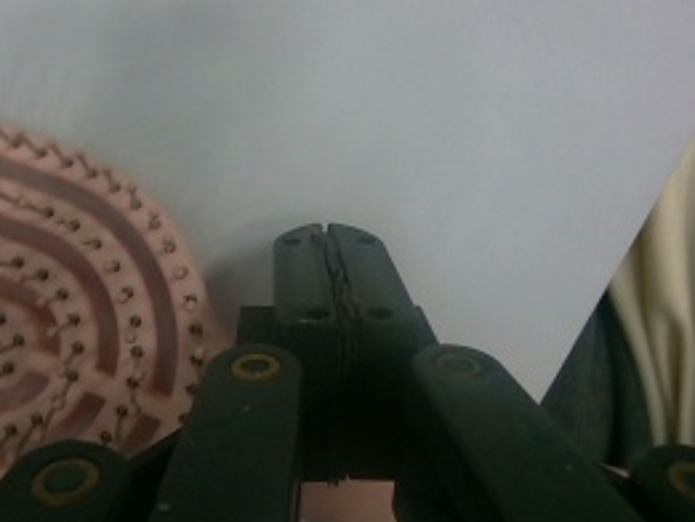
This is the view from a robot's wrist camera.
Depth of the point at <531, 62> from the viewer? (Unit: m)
The depth is 0.129 meters.
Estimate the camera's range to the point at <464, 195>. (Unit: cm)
The camera is 12.5 centimeters from the point at <464, 195>.
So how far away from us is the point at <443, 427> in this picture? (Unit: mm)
Its depth is about 63 millimeters.
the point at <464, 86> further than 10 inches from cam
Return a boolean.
false
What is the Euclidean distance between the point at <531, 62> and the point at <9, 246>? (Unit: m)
Roughly 0.110 meters in a straight line.
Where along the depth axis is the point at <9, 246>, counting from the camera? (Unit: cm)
Approximately 8.5 centimeters.
